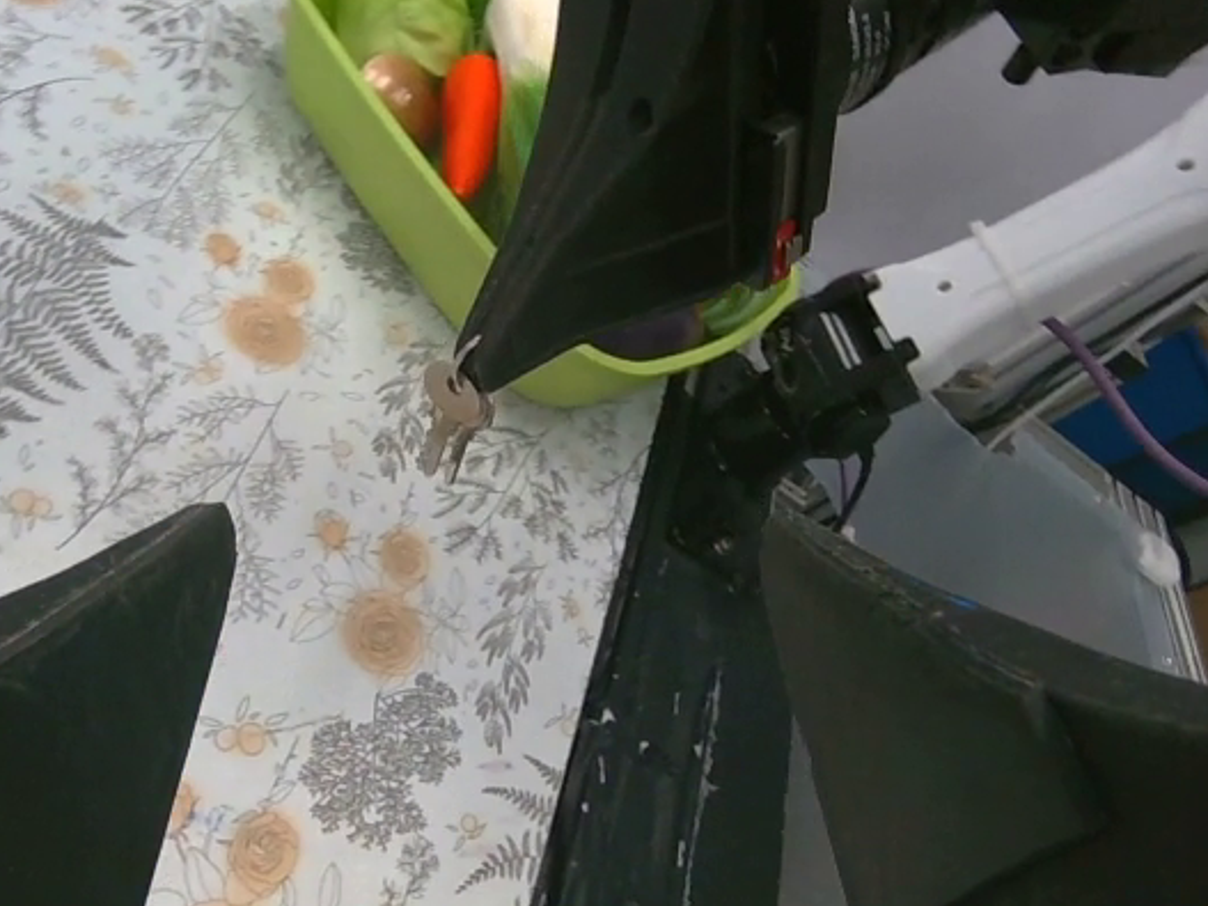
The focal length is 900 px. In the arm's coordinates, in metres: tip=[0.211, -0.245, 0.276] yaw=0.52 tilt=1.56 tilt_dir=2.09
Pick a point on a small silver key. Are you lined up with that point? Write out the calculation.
Small silver key: pixel (455, 416)
Spot straight below the gripper: (159, 857)
Error right in the image ≈ 0.023 m
Error up in the image ≈ 0.082 m
Image right, in the arm's axes = (cos(yaw), sin(yaw)) = (cos(0.52), sin(0.52)) = (0.868, 0.497)
Image up, in the arm's axes = (-sin(yaw), cos(yaw)) = (-0.497, 0.868)
Move = error right · image right + error up · image up = 0.023 · (0.868, 0.497) + 0.082 · (-0.497, 0.868) = (-0.021, 0.083) m
New position = tip + move = (0.211, -0.245) + (-0.021, 0.083) = (0.190, -0.162) m
Distance to move = √((-0.021)² + 0.083²) = 0.086 m
Lined up (within 0.02 m)? 0.086 ≥ 0.02, so no
